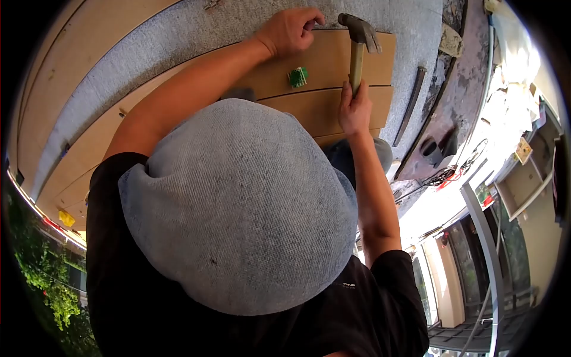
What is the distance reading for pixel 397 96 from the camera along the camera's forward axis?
17.69 inches

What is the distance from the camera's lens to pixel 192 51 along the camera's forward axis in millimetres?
288

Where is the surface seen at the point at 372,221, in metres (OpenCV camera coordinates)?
(0.184, 0.087, 0.360)

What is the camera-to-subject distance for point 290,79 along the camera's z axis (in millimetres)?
359

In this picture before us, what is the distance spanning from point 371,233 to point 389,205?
0.237ft

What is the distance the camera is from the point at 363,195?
1.235 ft

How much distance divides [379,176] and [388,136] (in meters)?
0.32

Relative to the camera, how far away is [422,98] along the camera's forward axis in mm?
448

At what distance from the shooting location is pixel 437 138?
70.2cm

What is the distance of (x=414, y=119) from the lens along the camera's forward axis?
0.53m

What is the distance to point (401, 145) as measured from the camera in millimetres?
635

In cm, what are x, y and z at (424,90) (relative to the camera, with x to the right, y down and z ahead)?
(44.6, -29.3, 42.4)

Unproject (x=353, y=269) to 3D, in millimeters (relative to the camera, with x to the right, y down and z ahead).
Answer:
(95, 128, 232)

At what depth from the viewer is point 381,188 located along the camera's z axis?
354mm
